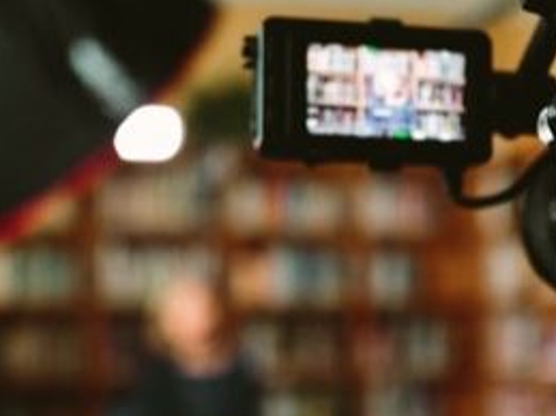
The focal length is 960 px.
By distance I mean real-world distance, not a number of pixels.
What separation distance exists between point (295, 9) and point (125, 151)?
3497 millimetres

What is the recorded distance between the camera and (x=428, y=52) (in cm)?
75

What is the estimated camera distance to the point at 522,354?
14.9ft

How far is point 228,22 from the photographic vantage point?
183 inches

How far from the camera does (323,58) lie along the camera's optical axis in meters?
0.71

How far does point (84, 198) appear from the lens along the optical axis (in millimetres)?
4537

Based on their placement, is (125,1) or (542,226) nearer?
(542,226)

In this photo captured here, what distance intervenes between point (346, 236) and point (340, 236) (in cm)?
3

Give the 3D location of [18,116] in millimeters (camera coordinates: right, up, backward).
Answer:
(-305, 109, -1182)

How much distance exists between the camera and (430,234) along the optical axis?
15.9 feet

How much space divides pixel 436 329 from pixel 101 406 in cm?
165

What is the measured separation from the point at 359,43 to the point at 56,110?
21.6 inches

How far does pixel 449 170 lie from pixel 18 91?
623 mm

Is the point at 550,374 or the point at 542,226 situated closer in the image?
the point at 542,226

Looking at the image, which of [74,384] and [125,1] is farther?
[74,384]

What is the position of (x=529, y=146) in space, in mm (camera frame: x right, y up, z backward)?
(216, 53, -808)

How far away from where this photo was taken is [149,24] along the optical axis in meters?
1.20

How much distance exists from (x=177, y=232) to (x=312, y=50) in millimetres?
3939

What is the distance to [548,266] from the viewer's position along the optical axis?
2.34 feet

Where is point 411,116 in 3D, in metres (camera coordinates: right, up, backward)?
(0.10, 0.07, -0.73)

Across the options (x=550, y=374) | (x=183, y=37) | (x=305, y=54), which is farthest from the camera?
(x=550, y=374)

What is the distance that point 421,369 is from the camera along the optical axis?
4.77 meters

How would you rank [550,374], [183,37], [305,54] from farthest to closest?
[550,374] → [183,37] → [305,54]
